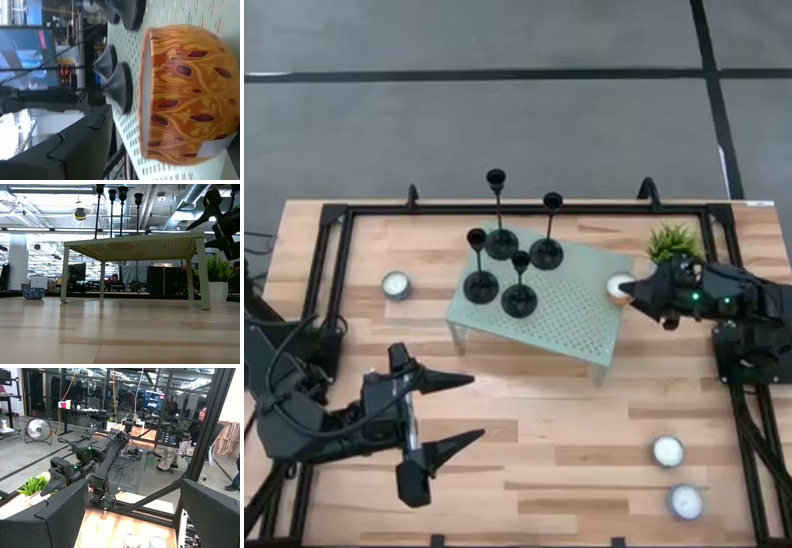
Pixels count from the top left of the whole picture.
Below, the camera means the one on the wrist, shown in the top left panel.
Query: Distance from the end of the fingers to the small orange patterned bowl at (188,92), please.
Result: Estimated at 3.4 cm.
